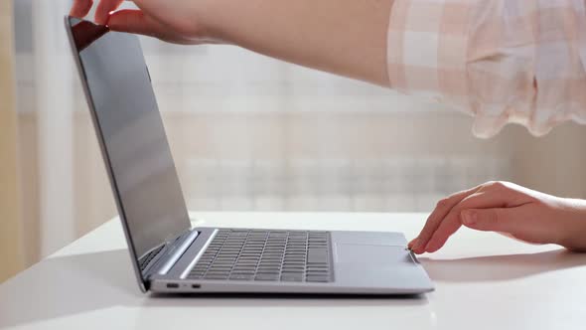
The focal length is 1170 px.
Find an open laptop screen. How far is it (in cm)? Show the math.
Pixel: (130, 135)
Opposite edges: (98, 26), (162, 241)
Size in pixels = √((162 - 98)² + (241 - 26)²) = 224 px
True size ≈ 18.1 cm
Distance = focal length · true size / size in pixels = 1170 · 18.1 / 224 = 94.5 cm
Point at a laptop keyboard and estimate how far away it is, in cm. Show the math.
Pixel: (266, 256)
Opposite edges: (198, 260), (329, 254)
Size in pixels = √((329 - 198)² + (260 - 254)²) = 131 px
True size ≈ 10.4 cm
Distance = focal length · true size / size in pixels = 1170 · 10.4 / 131 = 92.9 cm
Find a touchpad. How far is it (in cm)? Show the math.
Pixel: (367, 253)
Opposite edges: (336, 252), (405, 253)
Size in pixels = √((405 - 336)² + (253 - 252)²) = 69 px
True size ≈ 5.7 cm
Distance = focal length · true size / size in pixels = 1170 · 5.7 / 69 = 96.7 cm
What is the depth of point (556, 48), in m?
0.77
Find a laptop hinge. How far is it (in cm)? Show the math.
Pixel: (175, 253)
Opposite edges: (151, 273), (197, 231)
Size in pixels = √((197 - 151)² + (273 - 231)²) = 62 px
True size ≈ 5.0 cm
Distance = focal length · true size / size in pixels = 1170 · 5.0 / 62 = 94.4 cm
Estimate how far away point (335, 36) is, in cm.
82.1
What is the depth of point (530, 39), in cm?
77.3
